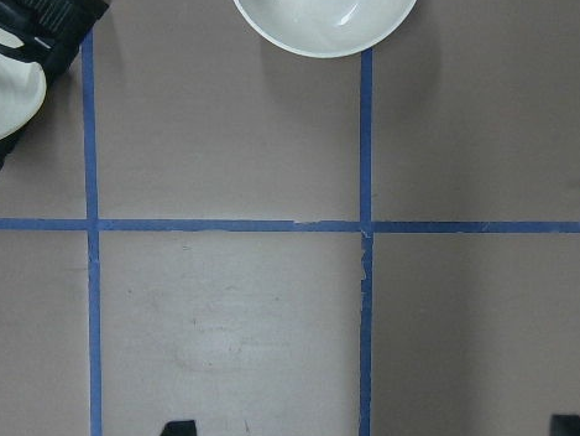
Checking: how far is the point at (245, 344) from the point at (328, 325)?
a) 0.15 metres b) 0.08 metres c) 0.04 metres
b)

Depth estimate for the point at (27, 92), please.
a) 0.28 metres b) 0.16 metres c) 0.47 metres d) 0.81 metres
c)

please estimate depth for the point at (371, 348)
a) 0.51 metres b) 2.29 metres c) 1.08 metres
a)

From the camera, how far is the point at (328, 325)?
a) 0.25 metres b) 0.51 metres c) 0.12 metres
b)

please estimate depth for the point at (115, 347)
a) 0.33 metres b) 0.53 metres c) 0.21 metres
b)

